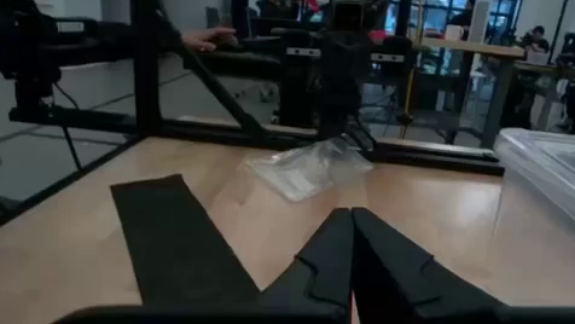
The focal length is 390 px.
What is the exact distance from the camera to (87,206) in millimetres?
489

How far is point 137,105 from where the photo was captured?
77.4cm

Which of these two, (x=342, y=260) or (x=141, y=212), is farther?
(x=141, y=212)

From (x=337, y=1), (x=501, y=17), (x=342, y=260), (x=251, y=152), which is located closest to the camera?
(x=342, y=260)

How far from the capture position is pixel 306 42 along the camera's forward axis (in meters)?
0.586

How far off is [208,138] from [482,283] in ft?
1.786

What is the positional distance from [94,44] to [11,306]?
685 millimetres

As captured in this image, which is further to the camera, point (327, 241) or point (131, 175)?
point (131, 175)

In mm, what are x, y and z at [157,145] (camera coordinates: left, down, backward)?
(231, -29, -716)

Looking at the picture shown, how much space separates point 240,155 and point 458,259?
0.403 meters

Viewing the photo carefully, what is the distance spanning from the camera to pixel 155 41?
2.416ft

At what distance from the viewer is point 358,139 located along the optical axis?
0.723 metres

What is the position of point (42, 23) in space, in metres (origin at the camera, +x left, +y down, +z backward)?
(0.468, -0.266, -0.774)

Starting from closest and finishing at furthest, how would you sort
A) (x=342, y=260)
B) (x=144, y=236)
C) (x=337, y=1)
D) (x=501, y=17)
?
(x=342, y=260) → (x=144, y=236) → (x=337, y=1) → (x=501, y=17)

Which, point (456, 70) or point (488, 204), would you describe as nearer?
point (488, 204)

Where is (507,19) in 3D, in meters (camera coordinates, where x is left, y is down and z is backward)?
(-2.579, -1.660, -4.391)

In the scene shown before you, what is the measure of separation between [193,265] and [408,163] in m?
0.482

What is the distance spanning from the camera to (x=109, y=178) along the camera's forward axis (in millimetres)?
569

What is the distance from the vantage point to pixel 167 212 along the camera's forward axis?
492 millimetres

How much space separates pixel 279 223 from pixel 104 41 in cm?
65.5

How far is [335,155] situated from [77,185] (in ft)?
1.308

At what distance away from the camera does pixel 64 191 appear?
52.1 centimetres

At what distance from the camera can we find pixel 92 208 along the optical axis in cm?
48.4
